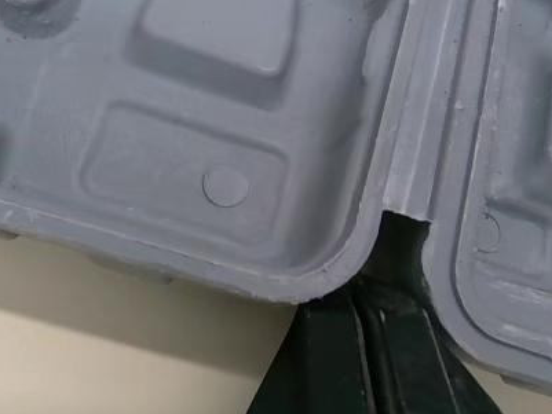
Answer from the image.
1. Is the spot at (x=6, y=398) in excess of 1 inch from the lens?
Yes
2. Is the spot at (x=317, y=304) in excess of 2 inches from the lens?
Yes
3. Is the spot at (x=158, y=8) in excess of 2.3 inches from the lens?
Yes
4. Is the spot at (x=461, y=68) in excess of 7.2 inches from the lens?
No
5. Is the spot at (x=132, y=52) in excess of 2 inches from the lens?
Yes
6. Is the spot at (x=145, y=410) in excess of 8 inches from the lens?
No
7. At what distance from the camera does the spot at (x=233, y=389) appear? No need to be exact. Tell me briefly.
I'd estimate 4 inches.
